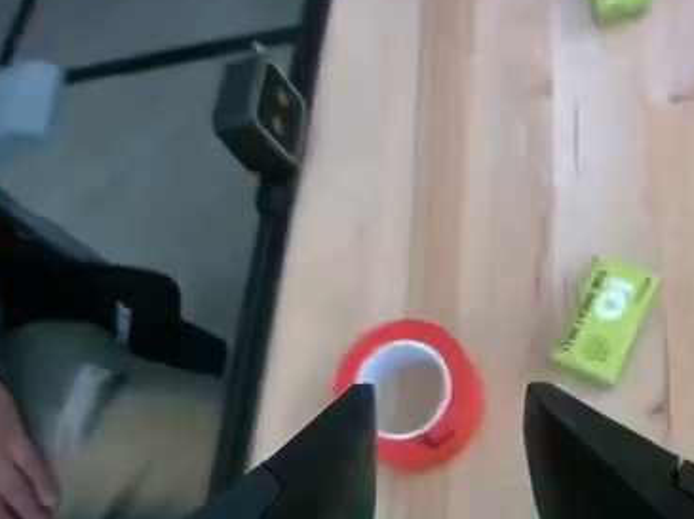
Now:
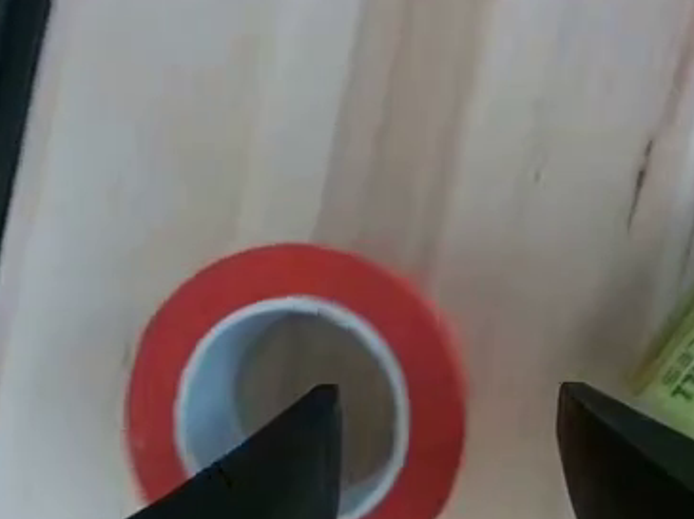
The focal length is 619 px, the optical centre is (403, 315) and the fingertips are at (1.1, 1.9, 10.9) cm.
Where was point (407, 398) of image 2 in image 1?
[449, 375]
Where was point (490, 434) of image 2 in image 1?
[494, 380]
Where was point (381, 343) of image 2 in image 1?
[435, 353]
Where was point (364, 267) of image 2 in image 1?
[426, 324]
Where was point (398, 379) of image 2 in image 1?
[444, 367]
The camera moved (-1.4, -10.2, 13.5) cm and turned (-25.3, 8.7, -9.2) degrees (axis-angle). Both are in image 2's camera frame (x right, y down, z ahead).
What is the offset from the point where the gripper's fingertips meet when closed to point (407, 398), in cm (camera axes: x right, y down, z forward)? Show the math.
Same point in image 1: (449, 375)
Lens distortion: small
With the camera's turn undone = (449, 375) rotated by (25.3, -8.7, 9.2) degrees = (366, 92)
Shift in y = 92 - 398 = -306 px
Pixels from centre = 92 - 315 = -223 px
Depth = (focal length * move down - pixels from centre * move ahead) / shift = (619 * (-10.2) - (-223) * 13.5) / (-306) = (-6313.8 - (-3010.5)) / (-306) = -3303.3 / (-306) = 10.8 cm
Right of the camera = (x - centre x) * depth / focal length = (407 - 403) * 10.8 / 619 = 0.1 cm
Down from the camera = (y - centre y) * depth / focal length = (398 - 315) * 10.8 / 619 = 1.4 cm
From the fingertips = (right, down, depth) - fingertips = (0.1, 1.4, 10.8) - (1.1, 1.9, 10.9) = (-1.0, -0.5, -0.1) cm
Between the fingers? yes
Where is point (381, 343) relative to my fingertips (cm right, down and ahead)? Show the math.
Same point in image 1: (435, 353)
Lens distortion: small
With the camera's turn undone = (435, 353) rotated by (25.3, -8.7, 9.2) degrees = (355, 65)
Shift in y = 65 - 343 = -278 px
Pixels from centre = 65 - 315 = -250 px
Depth = (focal length * move down - pixels from centre * move ahead) / shift = (619 * (-10.2) - (-250) * 13.5) / (-278) = (-6313.8 - (-3375)) / (-278) = -2938.8 / (-278) = 10.6 cm
Right of the camera = (x - centre x) * depth / focal length = (381 - 403) * 10.6 / 619 = -0.4 cm
Down from the camera = (y - centre y) * depth / focal length = (343 - 315) * 10.6 / 619 = 0.5 cm
From the fingertips = (right, down, depth) - fingertips = (-0.4, 0.5, 10.6) - (1.1, 1.9, 10.9) = (-1.5, -1.4, -0.3) cm
Between the fingers? maybe
